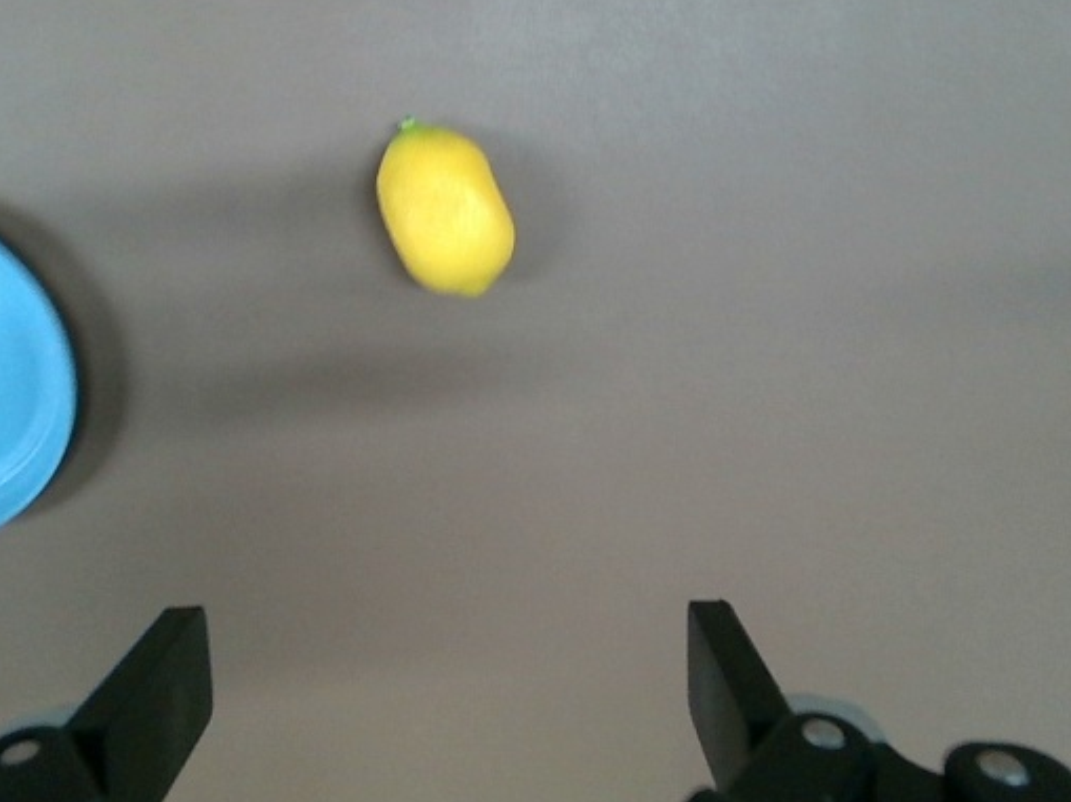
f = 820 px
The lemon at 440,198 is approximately 5.9 cm in width.
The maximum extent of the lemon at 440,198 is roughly 9.6 cm.
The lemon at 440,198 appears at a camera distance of 39.6 cm.
